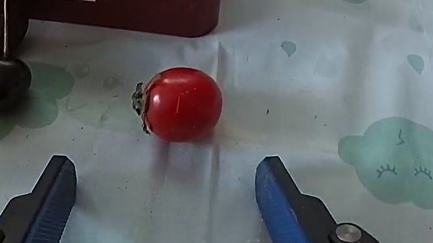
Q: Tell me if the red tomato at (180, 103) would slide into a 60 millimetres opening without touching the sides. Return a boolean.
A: true
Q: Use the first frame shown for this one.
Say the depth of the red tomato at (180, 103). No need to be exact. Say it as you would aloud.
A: one hundred nineteen millimetres
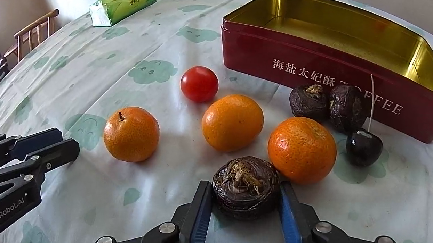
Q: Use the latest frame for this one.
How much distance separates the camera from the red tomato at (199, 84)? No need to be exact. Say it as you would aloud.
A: one hundred sixty-three millimetres
